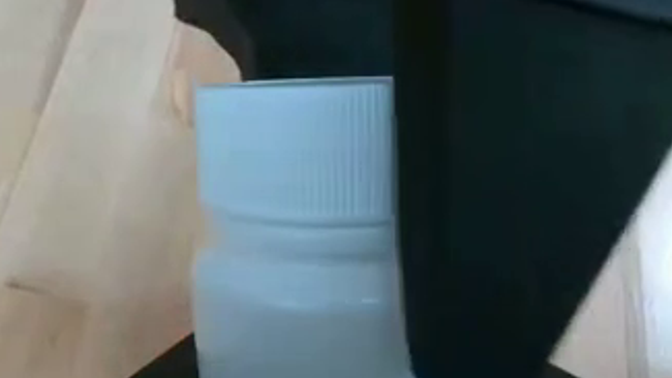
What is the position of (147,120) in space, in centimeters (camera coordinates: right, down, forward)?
(-8.6, -3.1, 30.7)

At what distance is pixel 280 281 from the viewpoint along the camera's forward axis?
78 mm

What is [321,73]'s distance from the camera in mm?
125

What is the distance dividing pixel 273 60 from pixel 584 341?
0.263m

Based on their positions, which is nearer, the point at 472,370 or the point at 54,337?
the point at 472,370

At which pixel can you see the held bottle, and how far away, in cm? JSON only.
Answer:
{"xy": [327, 360], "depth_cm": 7.7}

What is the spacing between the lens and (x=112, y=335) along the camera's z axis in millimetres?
257

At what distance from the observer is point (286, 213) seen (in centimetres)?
7.7

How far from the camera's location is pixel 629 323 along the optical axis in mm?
342

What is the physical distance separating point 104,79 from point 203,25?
189 mm

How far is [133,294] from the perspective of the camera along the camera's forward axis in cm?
26.7

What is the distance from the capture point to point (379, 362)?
7.7 cm

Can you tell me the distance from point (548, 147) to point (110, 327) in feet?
0.771

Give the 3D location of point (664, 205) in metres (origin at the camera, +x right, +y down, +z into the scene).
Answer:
(0.183, 0.010, 0.388)

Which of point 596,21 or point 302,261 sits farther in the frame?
point 302,261

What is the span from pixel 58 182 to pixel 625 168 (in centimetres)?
26.2

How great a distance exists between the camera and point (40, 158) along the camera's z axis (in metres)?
0.281
